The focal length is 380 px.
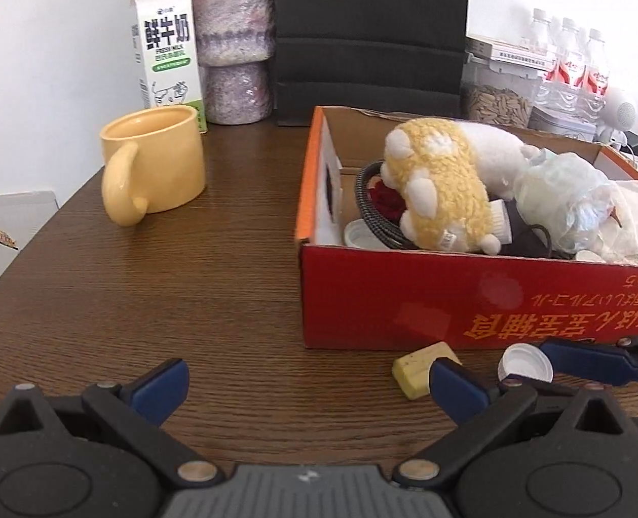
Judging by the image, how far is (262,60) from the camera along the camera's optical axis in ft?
1.52

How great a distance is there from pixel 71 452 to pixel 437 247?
206 mm

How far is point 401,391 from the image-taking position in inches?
7.15

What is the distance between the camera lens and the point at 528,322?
0.596 ft

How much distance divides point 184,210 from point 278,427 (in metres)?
0.22

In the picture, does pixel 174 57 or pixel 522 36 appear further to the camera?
pixel 522 36

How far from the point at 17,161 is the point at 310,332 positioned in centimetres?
88.9

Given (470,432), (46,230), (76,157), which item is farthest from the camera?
(76,157)

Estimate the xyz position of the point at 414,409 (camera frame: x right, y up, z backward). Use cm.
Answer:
(4.8, -7.4, -17.3)

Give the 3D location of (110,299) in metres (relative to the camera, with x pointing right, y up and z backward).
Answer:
(-0.143, -0.027, -0.231)

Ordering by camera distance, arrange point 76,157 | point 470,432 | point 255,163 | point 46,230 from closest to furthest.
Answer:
point 470,432, point 46,230, point 255,163, point 76,157

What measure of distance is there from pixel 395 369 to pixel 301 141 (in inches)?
13.69

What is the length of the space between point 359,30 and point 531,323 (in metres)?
0.42

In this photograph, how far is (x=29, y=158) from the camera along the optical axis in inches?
25.96

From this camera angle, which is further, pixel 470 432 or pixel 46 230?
pixel 46 230

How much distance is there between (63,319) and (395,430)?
221mm

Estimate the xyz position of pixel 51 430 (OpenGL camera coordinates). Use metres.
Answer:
(-0.057, -0.036, -0.059)

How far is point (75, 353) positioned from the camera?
192mm

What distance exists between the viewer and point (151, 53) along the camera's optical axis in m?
0.39

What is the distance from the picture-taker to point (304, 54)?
0.45 meters

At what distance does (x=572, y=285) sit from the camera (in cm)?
16.3

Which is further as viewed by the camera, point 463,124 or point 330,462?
point 463,124

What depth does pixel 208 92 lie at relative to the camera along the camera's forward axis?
500mm
